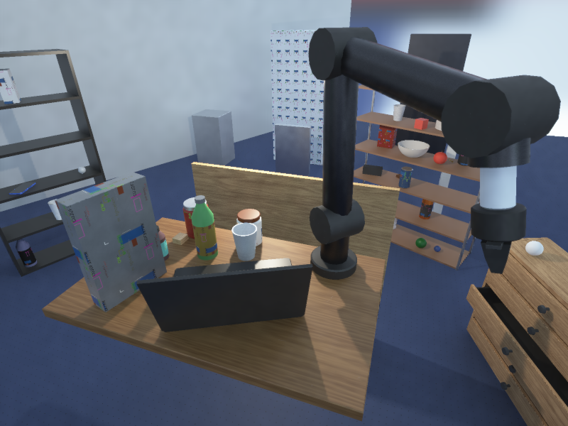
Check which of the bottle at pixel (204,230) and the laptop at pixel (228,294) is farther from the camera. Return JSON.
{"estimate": "bottle"}

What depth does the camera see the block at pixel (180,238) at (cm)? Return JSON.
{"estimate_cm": 112.6}

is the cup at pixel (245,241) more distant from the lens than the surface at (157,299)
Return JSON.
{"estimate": true}

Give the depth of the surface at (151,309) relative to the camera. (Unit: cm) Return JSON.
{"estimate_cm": 72.3}

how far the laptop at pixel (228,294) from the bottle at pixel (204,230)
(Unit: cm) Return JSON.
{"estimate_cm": 32.7}

